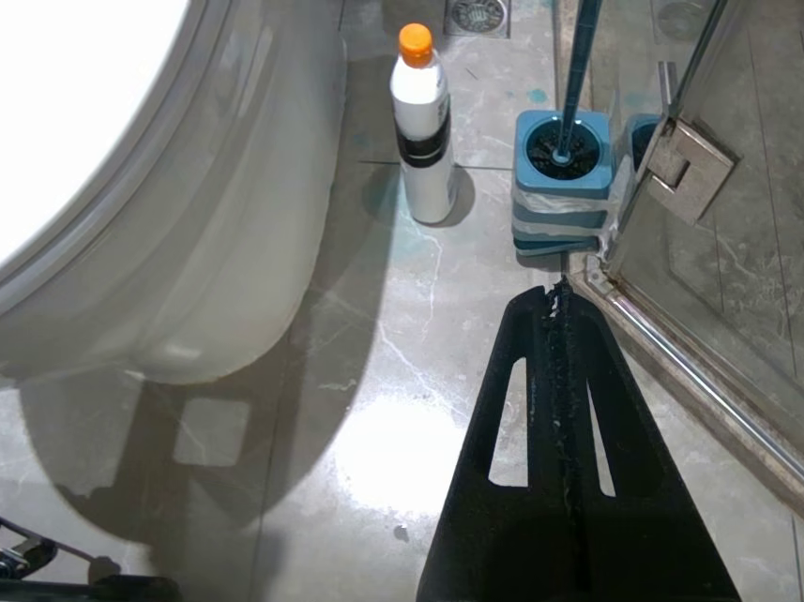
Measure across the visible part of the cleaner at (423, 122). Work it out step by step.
True size ≈ 5.7 cm
Edges: (396, 126), (450, 119)
Size in the image = √((450 − 396)² + (126 − 119)²) = 54 px
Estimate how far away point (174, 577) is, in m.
0.64
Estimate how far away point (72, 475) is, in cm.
67.2
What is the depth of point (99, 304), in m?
0.36
